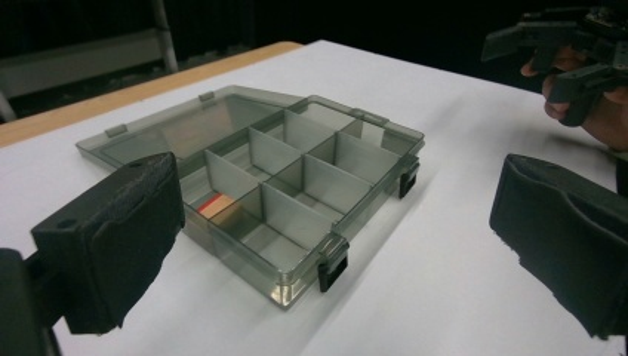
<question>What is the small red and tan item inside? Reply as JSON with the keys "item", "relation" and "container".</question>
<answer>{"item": "small red and tan item", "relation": "in", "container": "clear grey compartment box"}</answer>
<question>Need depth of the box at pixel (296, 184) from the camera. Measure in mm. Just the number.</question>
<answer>270</answer>
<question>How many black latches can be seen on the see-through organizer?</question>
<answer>Two</answer>
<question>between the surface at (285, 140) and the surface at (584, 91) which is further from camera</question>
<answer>surface at (285, 140)</answer>
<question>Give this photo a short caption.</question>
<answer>Open divided plastic case on a white-covered table</answer>
